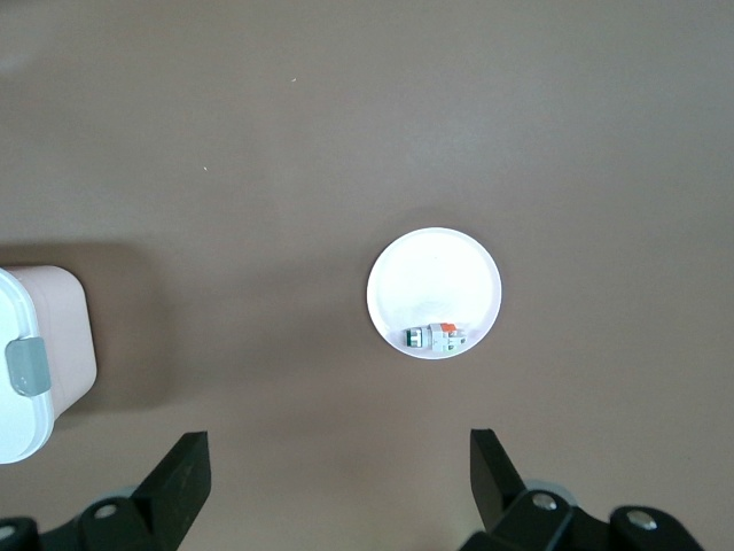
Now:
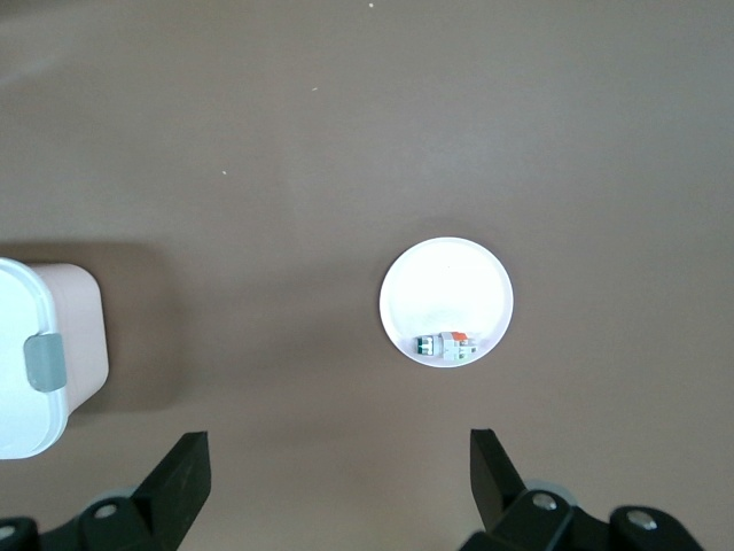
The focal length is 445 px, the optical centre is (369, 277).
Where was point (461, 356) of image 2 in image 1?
[450, 347]
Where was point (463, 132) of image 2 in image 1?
[447, 120]
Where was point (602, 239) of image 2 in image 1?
[590, 225]
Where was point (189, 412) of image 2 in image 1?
[180, 411]
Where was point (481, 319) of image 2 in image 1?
[469, 309]
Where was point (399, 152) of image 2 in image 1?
[382, 142]
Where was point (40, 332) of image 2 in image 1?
[21, 336]
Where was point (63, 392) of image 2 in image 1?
[48, 395]
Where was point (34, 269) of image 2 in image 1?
[13, 272]
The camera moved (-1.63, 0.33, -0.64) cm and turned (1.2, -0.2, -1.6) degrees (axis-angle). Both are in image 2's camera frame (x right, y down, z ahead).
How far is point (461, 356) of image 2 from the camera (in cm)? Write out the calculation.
In image 1: (450, 347)
Lens distortion: small
Corrected for the turn = (450, 347) rotated by (-1.2, 0.2, 1.6) degrees = (450, 359)
Parallax in x = 450 - 461 = -11 px
Pixels from centre = 450 - 369 = 81 px
Depth = (focal length × move right - pixels from centre × move ahead) / parallax = (445 × (-1.63) - 81 × (-0.64)) / (-11) = (-725.35 - (-51.84)) / (-11) = -673.51 / (-11) = 61.2 cm
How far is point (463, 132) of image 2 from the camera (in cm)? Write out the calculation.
In image 1: (447, 120)
Lens distortion: small
Corrected for the turn = (447, 120) rotated by (-1.2, 0.2, 1.6) degrees = (452, 133)
Parallax in x = 452 - 463 = -11 px
Pixels from centre = 452 - 369 = 83 px
Depth = (focal length × move right - pixels from centre × move ahead) / parallax = (445 × (-1.63) - 83 × (-0.64)) / (-11) = (-725.35 - (-53.12)) / (-11) = -672.23 / (-11) = 61.1 cm
